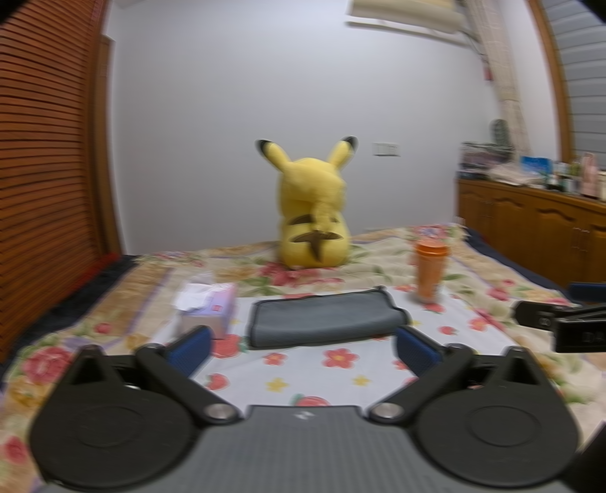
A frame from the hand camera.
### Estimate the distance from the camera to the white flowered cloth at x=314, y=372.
Roughly 41 cm.

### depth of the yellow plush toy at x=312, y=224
Roughly 86 cm.

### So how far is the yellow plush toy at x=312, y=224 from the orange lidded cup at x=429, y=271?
Roughly 41 cm.

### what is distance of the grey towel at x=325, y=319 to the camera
Roughly 54 cm.

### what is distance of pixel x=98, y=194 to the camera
Roughly 79 cm.

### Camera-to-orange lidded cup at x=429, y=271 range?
Roughly 57 cm.

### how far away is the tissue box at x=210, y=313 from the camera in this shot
Roughly 49 cm.

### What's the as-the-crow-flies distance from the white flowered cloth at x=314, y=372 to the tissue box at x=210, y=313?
Roughly 22 cm.

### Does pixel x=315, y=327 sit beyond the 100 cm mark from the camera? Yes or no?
No.

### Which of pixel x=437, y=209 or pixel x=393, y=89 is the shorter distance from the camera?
Pixel x=393, y=89.

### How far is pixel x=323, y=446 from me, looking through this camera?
Roughly 5 cm.

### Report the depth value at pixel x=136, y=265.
Roughly 89 cm.

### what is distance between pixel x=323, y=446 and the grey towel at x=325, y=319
Roughly 50 cm.

